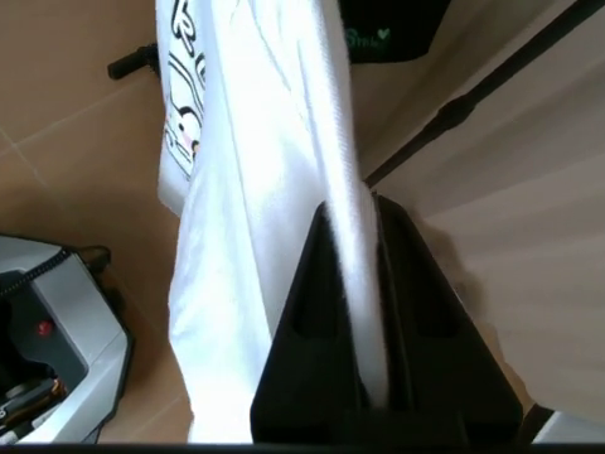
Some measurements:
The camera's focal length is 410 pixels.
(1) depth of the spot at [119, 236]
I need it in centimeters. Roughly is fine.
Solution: It's 115 centimeters away.
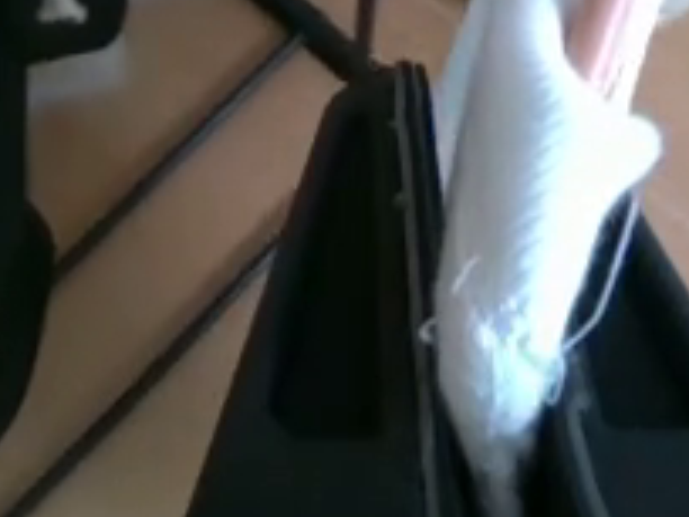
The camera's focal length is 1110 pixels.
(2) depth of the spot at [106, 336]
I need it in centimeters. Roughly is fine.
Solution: It's 129 centimeters away.
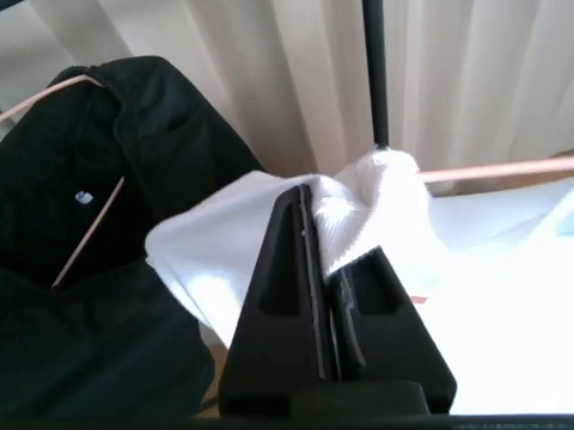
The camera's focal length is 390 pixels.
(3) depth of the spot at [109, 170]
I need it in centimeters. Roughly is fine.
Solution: It's 42 centimeters away.
